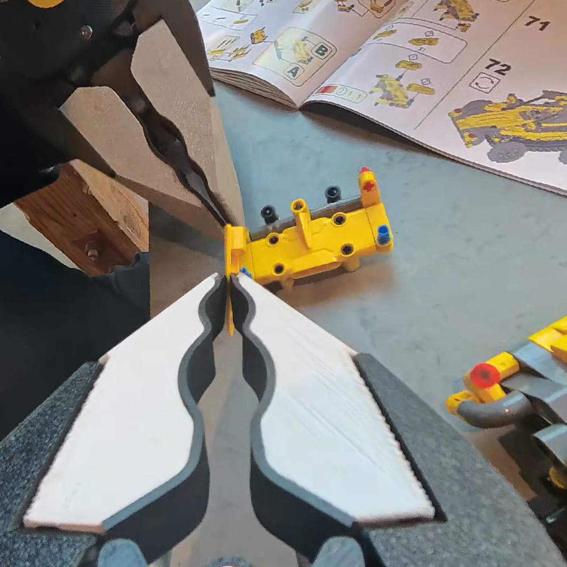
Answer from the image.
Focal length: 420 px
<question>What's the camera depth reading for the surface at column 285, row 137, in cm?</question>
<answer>28.1</answer>
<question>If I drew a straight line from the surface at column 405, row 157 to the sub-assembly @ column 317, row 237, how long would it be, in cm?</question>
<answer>8.0</answer>
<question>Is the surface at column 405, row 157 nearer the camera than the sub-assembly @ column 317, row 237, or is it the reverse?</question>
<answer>sub-assembly @ column 317, row 237</answer>
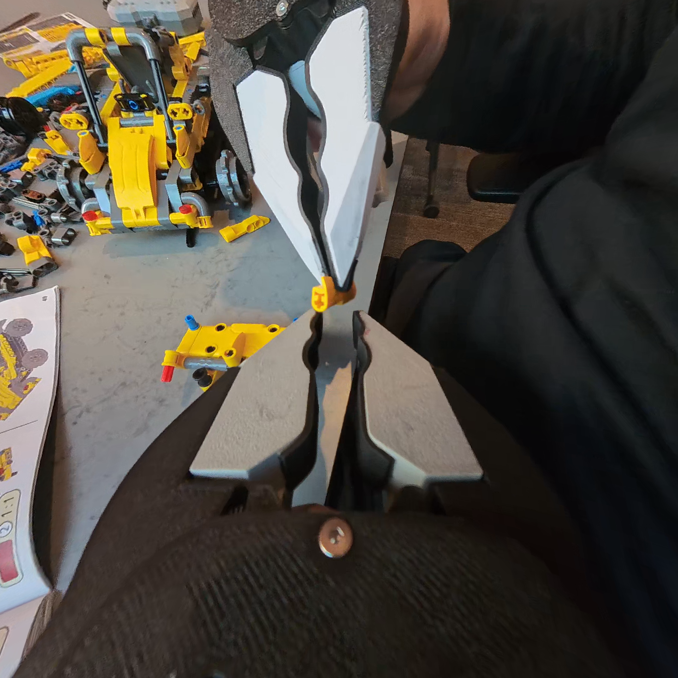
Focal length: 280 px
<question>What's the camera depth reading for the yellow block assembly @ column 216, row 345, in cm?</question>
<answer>16.1</answer>
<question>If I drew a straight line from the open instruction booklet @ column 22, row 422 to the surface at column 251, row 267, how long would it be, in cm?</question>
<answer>15.7</answer>
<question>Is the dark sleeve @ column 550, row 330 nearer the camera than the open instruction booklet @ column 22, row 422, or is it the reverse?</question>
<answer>dark sleeve</answer>
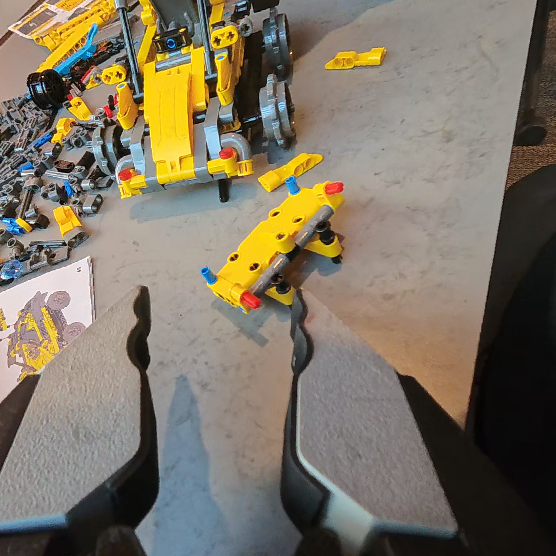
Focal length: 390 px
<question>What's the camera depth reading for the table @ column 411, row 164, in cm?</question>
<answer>23.5</answer>
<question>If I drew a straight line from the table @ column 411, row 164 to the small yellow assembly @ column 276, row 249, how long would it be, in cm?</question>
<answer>9.8</answer>
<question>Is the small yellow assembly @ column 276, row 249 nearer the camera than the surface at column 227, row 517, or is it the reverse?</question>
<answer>surface at column 227, row 517</answer>
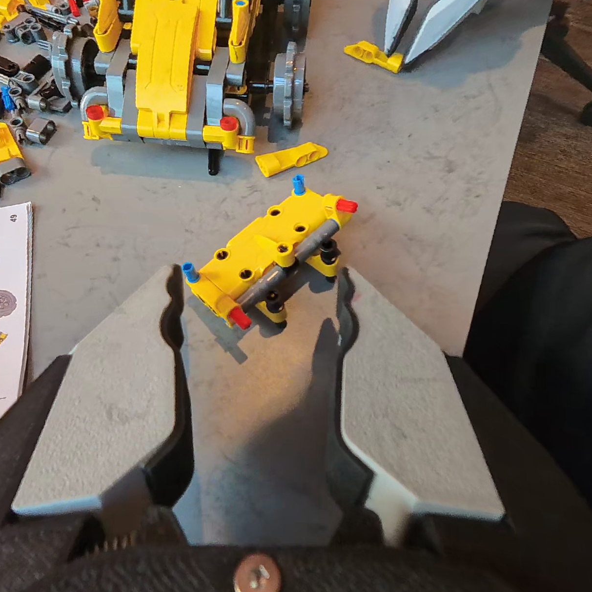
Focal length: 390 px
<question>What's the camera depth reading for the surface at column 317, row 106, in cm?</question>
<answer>23.8</answer>
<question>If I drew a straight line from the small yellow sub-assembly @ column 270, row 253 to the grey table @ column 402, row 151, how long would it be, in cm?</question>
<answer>11.3</answer>
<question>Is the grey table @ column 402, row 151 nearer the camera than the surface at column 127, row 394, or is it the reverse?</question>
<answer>surface at column 127, row 394</answer>
